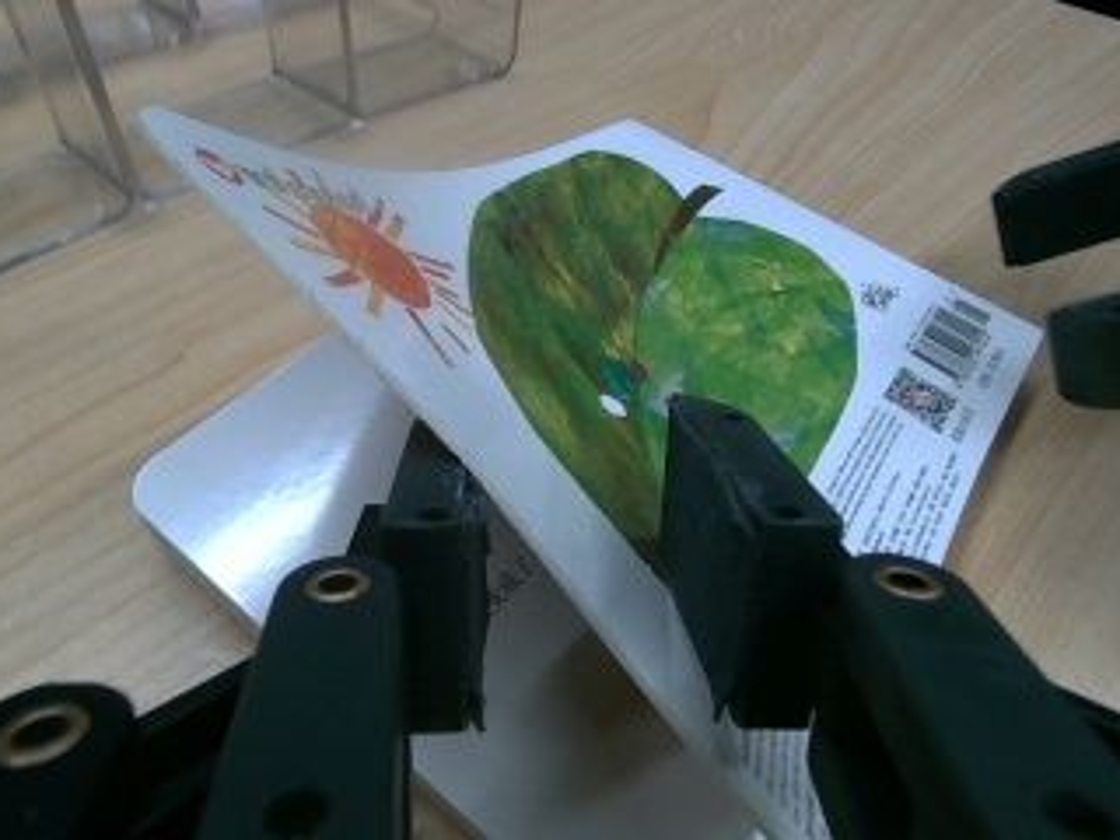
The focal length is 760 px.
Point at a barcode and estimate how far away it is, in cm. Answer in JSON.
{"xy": [950, 341], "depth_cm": 20.1}
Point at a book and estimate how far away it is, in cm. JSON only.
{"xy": [586, 278], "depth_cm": 17.0}
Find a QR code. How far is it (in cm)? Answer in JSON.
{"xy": [915, 393], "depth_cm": 18.9}
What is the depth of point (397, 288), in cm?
10.5
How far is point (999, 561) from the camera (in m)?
0.166
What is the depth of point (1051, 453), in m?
0.188
